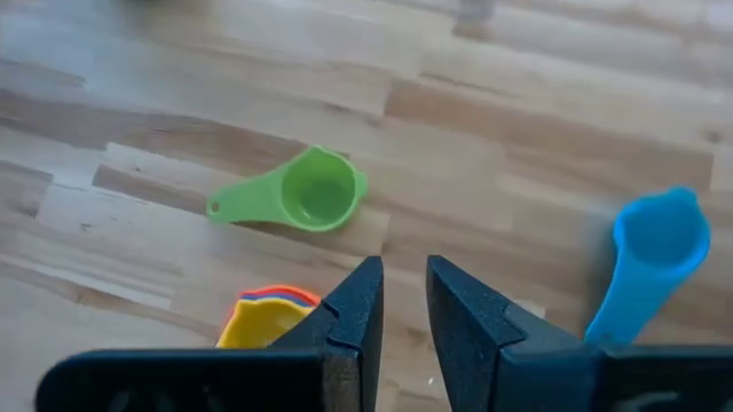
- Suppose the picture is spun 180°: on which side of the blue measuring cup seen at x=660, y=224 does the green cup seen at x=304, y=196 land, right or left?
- right
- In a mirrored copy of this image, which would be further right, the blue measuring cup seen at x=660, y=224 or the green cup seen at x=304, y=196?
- the green cup
